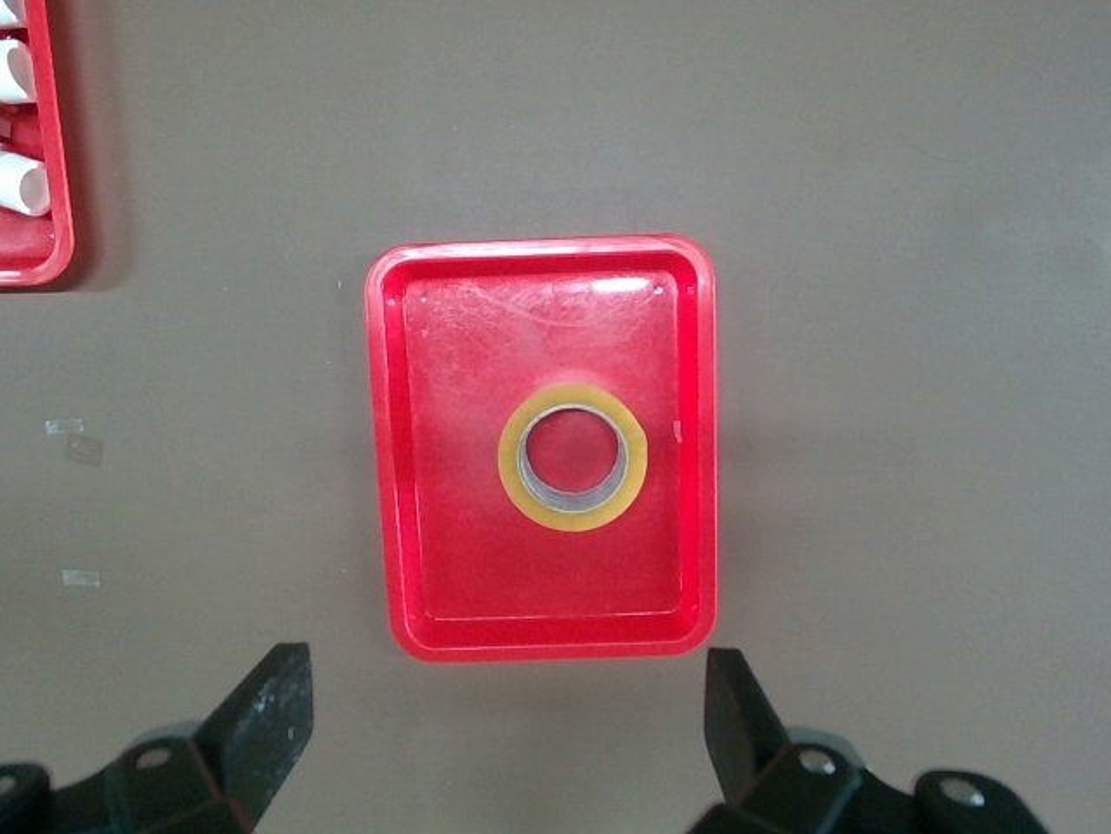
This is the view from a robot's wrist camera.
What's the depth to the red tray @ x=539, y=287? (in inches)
roughly 21.1 inches
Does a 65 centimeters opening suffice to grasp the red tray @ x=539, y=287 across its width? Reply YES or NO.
YES
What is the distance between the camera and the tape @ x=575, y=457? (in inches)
roughly 21.8 inches
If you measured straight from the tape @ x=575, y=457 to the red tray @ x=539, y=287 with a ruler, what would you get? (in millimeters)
roughly 141 millimeters
